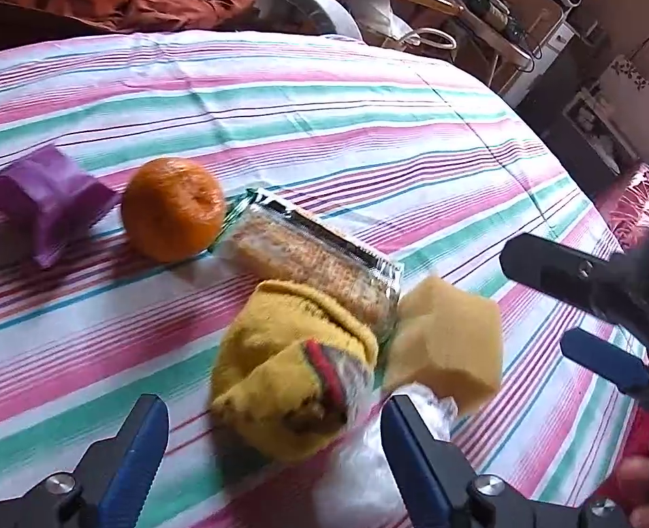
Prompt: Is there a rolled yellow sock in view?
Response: yes

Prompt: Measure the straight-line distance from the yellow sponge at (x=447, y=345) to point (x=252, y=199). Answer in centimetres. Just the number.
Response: 12.6

